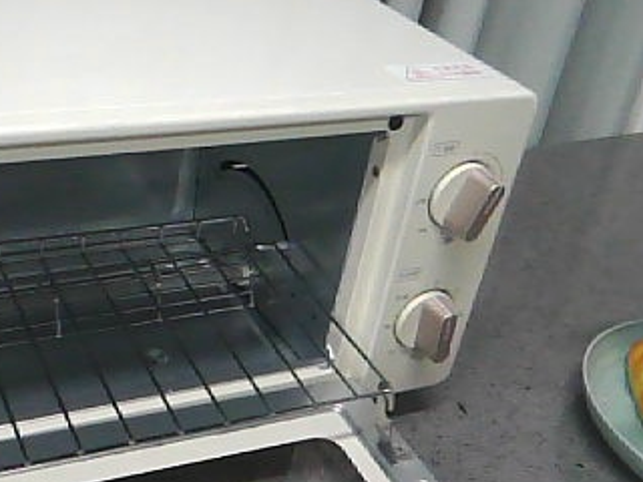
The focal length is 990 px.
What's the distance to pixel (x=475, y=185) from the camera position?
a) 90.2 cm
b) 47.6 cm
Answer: b
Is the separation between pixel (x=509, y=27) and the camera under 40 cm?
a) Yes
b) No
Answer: b
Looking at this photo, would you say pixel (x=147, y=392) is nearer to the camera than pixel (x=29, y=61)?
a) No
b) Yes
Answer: a
